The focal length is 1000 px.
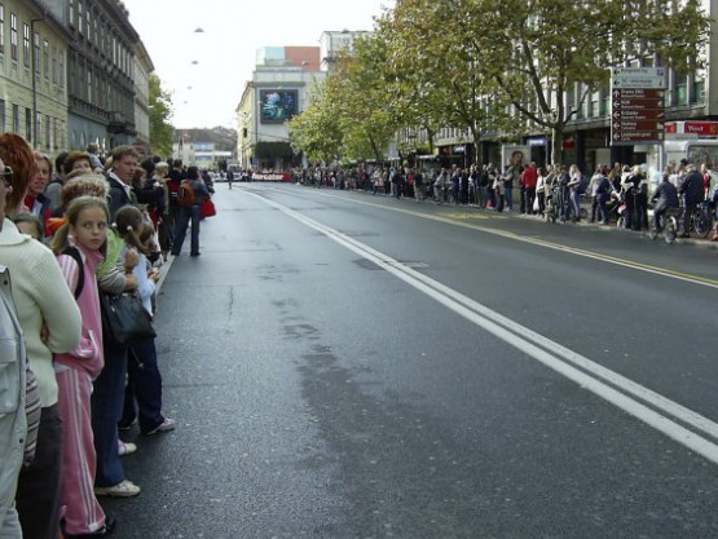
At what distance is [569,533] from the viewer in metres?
4.16

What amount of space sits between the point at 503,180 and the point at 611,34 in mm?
6345

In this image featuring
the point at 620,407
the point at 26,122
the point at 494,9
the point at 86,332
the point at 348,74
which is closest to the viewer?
the point at 86,332

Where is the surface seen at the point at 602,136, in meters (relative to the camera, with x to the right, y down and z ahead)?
(11.44, -6.27, 46.85)

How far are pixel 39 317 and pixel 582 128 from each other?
45.6 meters

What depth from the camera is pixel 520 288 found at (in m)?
12.5

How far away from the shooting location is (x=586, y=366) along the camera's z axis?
7545mm

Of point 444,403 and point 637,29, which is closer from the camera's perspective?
point 444,403

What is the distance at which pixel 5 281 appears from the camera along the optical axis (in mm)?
2416

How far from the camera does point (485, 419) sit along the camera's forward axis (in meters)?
6.04

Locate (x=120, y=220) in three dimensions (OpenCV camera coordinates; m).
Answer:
(-1.27, -0.26, 5.32)

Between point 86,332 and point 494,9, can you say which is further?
point 494,9

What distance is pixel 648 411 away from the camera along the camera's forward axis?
614cm

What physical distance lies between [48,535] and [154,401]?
2.99 metres

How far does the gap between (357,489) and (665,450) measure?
1.74 meters

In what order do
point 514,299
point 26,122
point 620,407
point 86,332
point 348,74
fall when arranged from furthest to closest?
point 348,74, point 26,122, point 514,299, point 620,407, point 86,332

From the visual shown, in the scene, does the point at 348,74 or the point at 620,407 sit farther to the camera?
the point at 348,74

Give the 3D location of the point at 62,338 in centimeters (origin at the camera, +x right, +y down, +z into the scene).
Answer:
(-97, 23, 327)

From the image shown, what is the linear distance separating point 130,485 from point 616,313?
22.1ft

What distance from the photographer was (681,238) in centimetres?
2229

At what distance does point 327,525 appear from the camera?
4.29 m

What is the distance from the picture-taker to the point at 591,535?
163 inches

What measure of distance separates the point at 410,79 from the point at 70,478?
32705 mm
